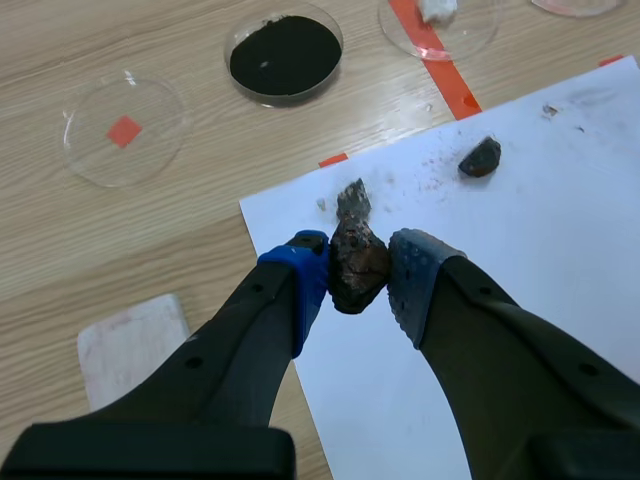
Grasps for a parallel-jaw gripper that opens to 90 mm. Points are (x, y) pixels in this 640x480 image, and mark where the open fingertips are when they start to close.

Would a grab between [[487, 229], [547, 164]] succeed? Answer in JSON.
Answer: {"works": false, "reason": "misses"}

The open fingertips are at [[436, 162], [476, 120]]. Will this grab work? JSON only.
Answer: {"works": false, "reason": "misses"}

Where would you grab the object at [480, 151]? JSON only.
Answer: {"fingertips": [[457, 144], [505, 183]]}

